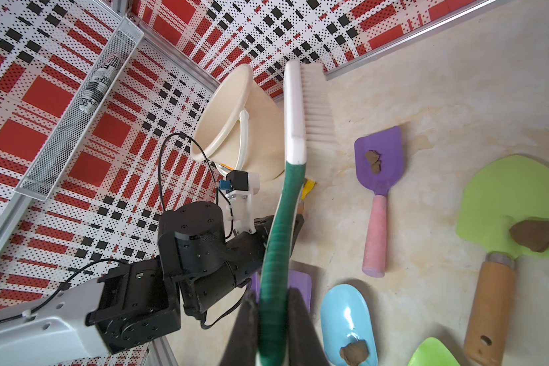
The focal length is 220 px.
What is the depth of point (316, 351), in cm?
6.5
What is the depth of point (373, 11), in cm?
44.4
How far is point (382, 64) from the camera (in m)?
0.433
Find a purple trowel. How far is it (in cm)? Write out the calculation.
Pixel: (377, 148)
Edge pixels: (377, 132), (385, 260)
Size in the image = √((385 − 377)² + (260 − 132)²) = 128 px
Physical size ≈ 18.3 cm
Distance = focal length × physical size ÷ size in the image = 220 × 18.3 ÷ 128 = 31.5 cm
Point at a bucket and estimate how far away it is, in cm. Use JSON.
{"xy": [238, 134], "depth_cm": 41.0}
